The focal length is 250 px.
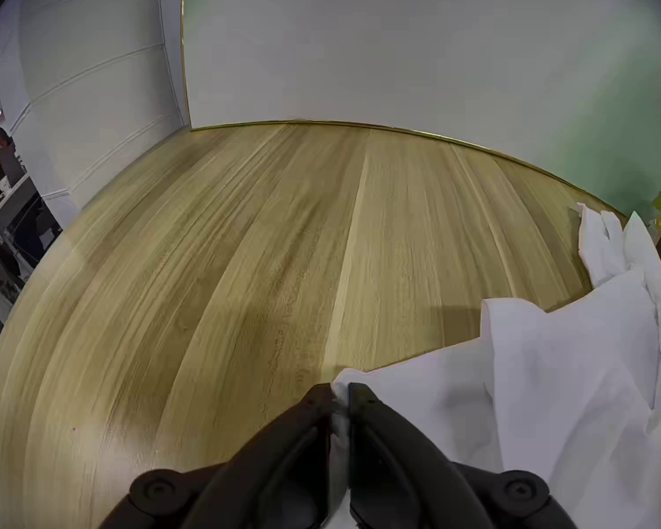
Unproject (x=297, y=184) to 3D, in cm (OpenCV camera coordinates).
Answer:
(-3.4, -8.3, 24.8)

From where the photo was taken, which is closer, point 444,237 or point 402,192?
point 444,237

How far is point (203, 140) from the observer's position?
35.8 cm

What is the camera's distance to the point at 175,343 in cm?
13.2

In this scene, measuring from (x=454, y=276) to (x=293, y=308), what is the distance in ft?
0.38

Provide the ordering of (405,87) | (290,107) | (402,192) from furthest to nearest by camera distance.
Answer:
(290,107) > (405,87) > (402,192)

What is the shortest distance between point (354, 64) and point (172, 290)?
388 millimetres

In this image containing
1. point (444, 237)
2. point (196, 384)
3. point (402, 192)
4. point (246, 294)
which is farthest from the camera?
point (402, 192)

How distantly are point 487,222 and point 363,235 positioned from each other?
0.13 m

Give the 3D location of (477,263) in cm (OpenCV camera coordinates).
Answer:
(11.8, -0.3, 17.9)

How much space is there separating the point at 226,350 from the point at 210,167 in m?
0.25

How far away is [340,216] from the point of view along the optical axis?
8.34 inches

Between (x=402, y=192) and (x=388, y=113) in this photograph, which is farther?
(x=388, y=113)

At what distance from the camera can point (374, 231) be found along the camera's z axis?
0.20 m

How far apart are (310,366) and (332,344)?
0.058 feet

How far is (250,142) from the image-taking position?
0.34 metres

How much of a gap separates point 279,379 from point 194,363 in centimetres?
5.3

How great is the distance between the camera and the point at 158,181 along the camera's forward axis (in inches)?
10.75

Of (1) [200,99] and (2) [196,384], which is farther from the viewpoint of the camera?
(1) [200,99]

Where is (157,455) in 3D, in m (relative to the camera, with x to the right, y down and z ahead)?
(-0.095, 0.100, 0.086)

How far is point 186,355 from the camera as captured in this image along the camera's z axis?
127 millimetres

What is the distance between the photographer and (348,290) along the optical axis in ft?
0.53

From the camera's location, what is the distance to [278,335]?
0.454 ft
